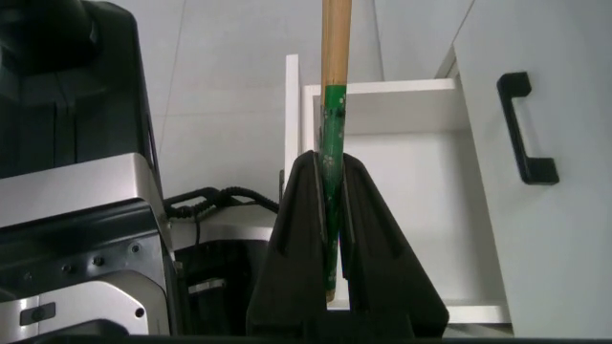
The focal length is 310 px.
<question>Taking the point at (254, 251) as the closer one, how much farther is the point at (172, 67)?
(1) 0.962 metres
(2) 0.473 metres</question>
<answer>2</answer>
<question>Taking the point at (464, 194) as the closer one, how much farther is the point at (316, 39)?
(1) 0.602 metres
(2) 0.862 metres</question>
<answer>1</answer>
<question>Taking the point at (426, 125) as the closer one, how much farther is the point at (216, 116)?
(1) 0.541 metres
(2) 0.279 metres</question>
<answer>1</answer>
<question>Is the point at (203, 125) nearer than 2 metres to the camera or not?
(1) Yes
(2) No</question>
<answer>1</answer>
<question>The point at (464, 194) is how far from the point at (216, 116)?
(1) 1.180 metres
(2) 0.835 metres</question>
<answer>2</answer>
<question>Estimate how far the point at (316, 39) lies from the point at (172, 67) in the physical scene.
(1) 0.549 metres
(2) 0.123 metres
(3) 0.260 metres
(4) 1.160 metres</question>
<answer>1</answer>
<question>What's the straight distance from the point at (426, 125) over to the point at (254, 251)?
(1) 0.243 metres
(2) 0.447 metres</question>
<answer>2</answer>
